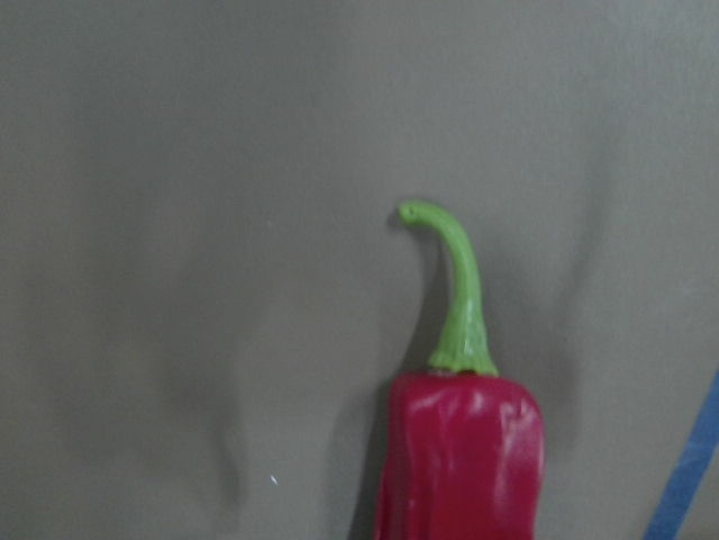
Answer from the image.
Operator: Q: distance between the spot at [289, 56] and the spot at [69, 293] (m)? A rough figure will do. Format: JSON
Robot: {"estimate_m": 0.10}
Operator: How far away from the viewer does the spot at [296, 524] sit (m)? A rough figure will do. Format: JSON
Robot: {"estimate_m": 0.17}
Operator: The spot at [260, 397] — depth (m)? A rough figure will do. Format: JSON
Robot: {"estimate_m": 0.16}
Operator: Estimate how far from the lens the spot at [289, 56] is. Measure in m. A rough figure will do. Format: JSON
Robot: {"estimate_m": 0.15}
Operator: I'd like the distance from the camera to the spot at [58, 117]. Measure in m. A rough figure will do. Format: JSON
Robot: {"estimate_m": 0.16}
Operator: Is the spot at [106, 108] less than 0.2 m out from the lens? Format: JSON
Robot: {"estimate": true}
